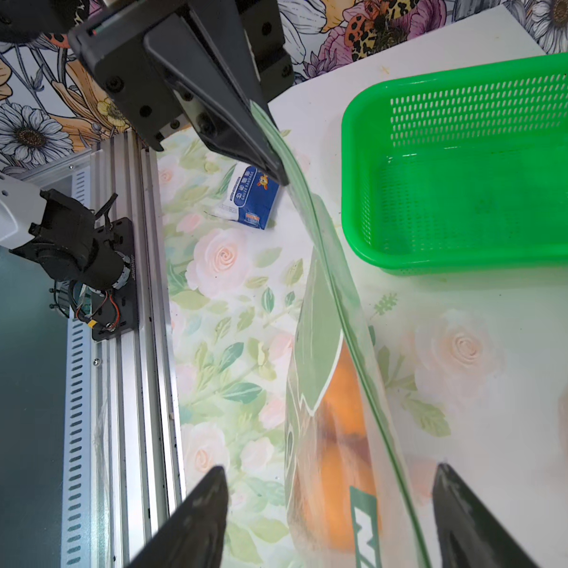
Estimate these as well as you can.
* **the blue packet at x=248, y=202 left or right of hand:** left
